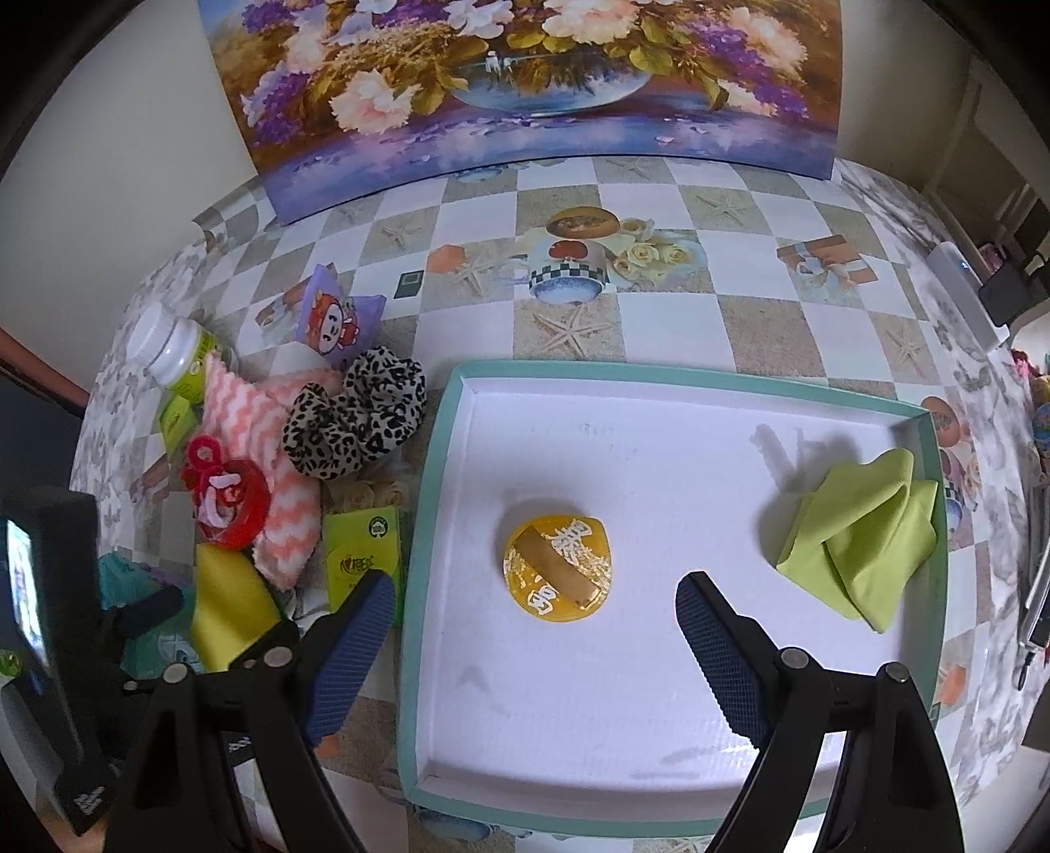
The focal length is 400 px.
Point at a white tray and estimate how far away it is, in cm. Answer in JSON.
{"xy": [427, 525], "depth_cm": 18.7}
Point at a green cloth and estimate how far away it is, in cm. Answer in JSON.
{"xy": [867, 545], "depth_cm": 14.9}
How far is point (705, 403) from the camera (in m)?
0.203
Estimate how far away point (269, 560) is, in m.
0.189
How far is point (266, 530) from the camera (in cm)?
19.5
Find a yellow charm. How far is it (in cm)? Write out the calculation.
Pixel: (558, 568)
Endpoints: (503, 568), (611, 568)
Span in pixels = 611 - 503 = 108 px
True span ≈ 4.9 cm
Distance from the camera = focal length * true span / span in pixels = 400 * 4.9 / 108 = 18.1 cm
